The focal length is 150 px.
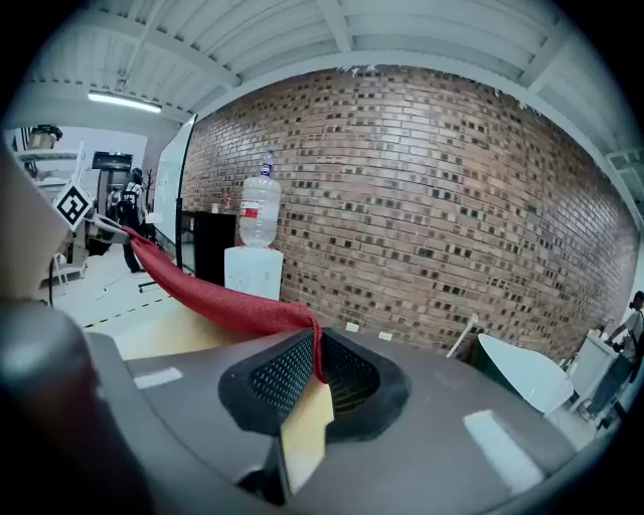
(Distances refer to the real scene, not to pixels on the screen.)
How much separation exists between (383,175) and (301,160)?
1.947 ft

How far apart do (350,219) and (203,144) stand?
2.219 m

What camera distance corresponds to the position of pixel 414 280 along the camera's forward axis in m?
0.854

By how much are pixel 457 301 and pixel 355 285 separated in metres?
0.688

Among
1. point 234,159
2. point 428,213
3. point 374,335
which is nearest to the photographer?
point 428,213

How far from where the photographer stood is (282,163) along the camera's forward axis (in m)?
1.072

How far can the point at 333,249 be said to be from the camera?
1.026 metres

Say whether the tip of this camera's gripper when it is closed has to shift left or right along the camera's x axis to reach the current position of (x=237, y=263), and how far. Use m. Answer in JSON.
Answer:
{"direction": "left", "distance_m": 0.494}

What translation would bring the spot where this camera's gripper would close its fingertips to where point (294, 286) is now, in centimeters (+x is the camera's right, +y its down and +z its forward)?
(-19.7, 19.7, 109.3)

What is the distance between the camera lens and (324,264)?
3.504 feet

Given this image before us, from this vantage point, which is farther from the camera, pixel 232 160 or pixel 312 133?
pixel 232 160

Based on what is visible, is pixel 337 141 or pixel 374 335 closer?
pixel 337 141

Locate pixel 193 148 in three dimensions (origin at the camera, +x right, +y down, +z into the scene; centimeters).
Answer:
(-186.5, -158.2, 158.9)

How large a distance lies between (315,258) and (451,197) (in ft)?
3.139

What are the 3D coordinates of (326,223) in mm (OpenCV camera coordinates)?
(46, -211, 1015)

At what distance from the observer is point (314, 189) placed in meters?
1.008

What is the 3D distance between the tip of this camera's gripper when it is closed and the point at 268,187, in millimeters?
903

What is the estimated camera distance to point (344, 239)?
0.986 meters

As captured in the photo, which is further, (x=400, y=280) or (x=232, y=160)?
(x=232, y=160)

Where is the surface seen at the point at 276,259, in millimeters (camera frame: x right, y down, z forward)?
(-291, 27, 999)

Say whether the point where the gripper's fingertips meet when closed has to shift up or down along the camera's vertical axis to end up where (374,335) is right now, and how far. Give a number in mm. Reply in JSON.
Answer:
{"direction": "down", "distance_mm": 536}

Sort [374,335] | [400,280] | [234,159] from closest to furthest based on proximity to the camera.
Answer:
[400,280] → [374,335] → [234,159]

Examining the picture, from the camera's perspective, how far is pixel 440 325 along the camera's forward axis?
815mm

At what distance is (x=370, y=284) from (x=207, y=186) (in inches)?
79.69

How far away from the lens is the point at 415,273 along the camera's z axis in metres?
0.846

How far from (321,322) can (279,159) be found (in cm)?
134.6

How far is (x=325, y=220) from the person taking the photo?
1.014 meters
